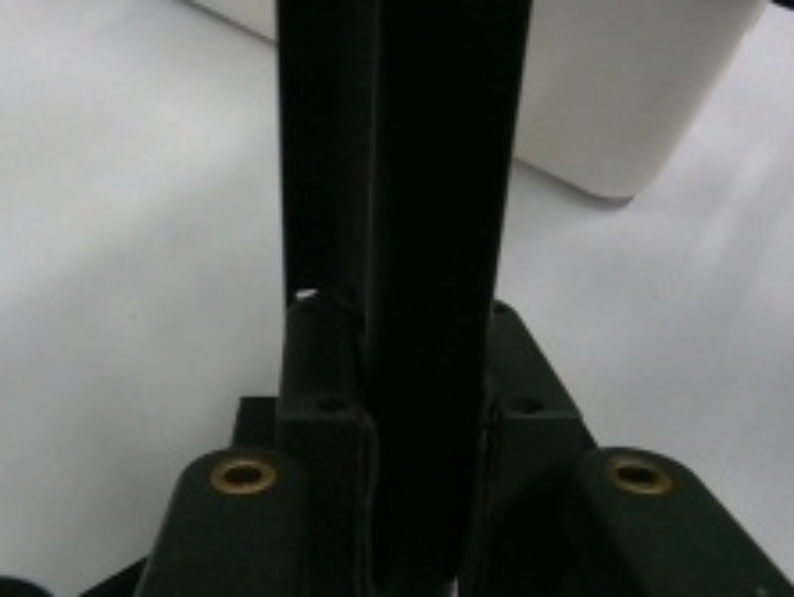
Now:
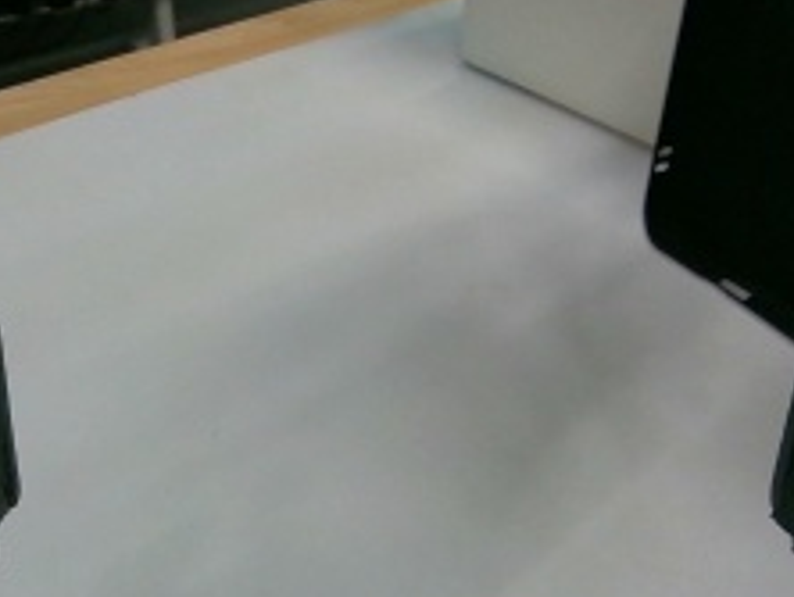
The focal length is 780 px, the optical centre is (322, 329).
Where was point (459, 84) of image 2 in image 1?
[140, 10]
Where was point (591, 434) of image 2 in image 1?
hidden
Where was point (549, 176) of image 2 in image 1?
[242, 136]
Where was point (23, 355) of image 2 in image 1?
out of view
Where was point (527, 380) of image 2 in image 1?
[202, 441]
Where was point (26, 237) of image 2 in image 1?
out of view
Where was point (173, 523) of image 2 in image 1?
out of view
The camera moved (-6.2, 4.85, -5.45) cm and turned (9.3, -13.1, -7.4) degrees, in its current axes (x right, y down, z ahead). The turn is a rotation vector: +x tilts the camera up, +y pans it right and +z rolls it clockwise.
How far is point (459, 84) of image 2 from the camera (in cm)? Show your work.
In image 1: (140, 10)
Lens distortion: small
Without the rotation = (140, 10) rotated by (-9.3, 13.1, 7.4) degrees = (357, 147)
Parallax in x = 357 - 459 = -102 px
Pixels from centre = 357 - 322 = 35 px
Depth = (focal length * move right - pixels from centre * move ahead) / parallax = (780 * (-6.2) - 35 * (-5.45)) / (-102) = (-4836 - (-190.75)) / (-102) = -4645.25 / (-102) = 45.5 cm
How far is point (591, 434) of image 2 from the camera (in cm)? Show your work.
In image 1: hidden, so can't triangulate
Depth ≈ 25.4 cm
